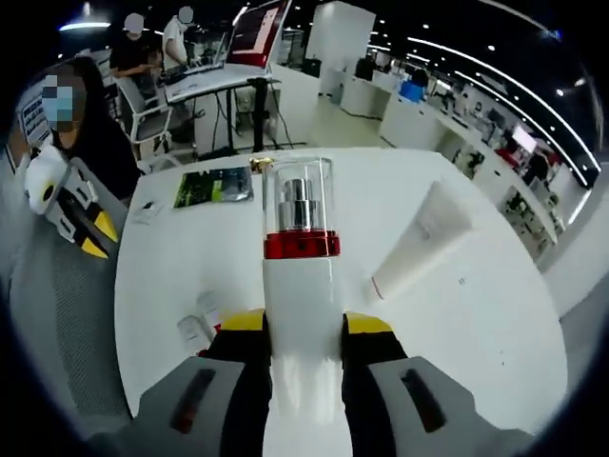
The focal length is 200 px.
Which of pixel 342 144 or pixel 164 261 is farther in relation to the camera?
pixel 342 144

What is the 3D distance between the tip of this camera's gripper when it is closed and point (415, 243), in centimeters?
11.4

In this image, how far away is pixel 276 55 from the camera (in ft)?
12.007

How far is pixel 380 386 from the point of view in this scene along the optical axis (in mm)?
42

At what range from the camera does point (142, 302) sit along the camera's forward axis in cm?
19.8

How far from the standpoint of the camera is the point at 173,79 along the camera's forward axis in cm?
41.7

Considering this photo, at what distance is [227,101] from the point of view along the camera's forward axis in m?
1.237

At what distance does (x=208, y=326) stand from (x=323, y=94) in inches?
185.00

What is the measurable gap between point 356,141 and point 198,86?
234.0cm

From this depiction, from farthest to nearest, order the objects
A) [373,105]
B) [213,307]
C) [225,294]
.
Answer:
[373,105] > [225,294] > [213,307]

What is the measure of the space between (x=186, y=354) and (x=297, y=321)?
0.202 metres

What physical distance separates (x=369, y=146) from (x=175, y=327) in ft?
8.651

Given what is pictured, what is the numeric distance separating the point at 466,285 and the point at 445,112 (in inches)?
157.80

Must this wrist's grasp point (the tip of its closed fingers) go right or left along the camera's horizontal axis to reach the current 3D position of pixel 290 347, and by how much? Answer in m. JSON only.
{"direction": "left", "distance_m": 0.019}

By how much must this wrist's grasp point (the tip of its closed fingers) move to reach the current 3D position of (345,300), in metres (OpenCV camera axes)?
(0.043, 0.049, 0.133)

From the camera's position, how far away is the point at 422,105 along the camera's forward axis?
2.279 metres

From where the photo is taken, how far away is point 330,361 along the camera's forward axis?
3.20 inches

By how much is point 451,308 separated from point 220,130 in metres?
1.923

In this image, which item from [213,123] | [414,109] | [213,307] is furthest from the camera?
[414,109]

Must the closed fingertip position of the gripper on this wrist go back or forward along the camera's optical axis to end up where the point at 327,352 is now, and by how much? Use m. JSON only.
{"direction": "back", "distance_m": 0.045}

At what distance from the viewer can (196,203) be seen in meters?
0.333

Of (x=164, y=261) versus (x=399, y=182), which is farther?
(x=399, y=182)

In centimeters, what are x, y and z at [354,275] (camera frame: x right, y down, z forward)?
(7.2, 7.6, 29.0)

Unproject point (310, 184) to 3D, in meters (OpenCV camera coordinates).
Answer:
(0.002, -0.020, 0.099)

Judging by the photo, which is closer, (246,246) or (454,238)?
(454,238)

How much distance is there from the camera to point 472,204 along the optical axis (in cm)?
52.3

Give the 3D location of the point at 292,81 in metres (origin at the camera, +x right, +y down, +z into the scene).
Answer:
(-0.128, -1.317, 1.507)
